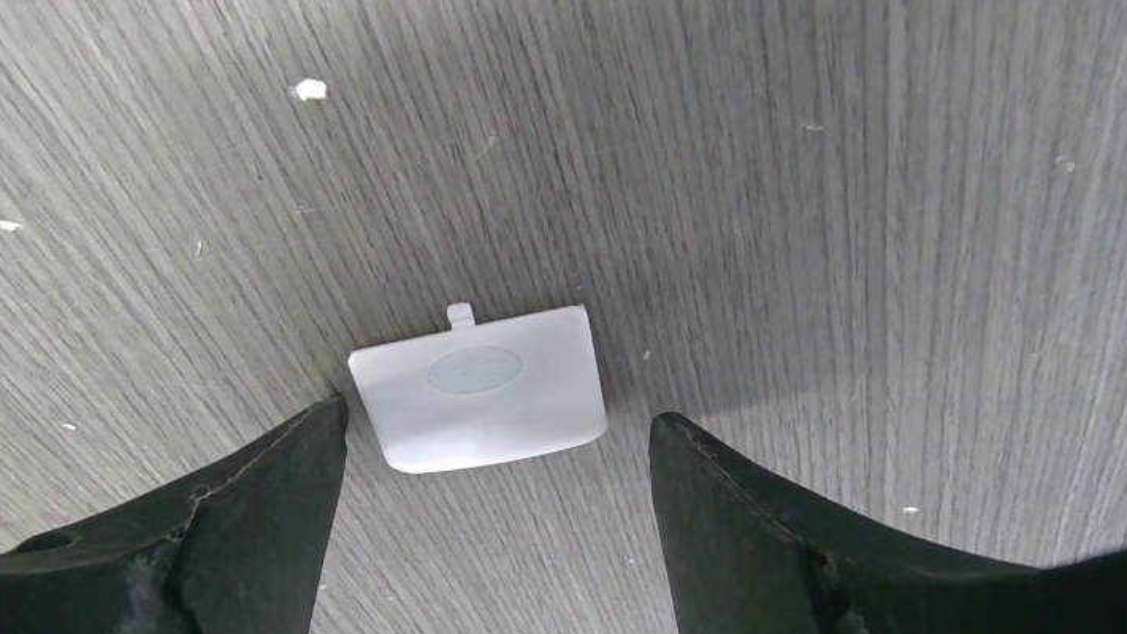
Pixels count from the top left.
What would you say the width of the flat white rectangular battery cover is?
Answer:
about 4.9 cm
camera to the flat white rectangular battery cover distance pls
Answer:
about 14.1 cm
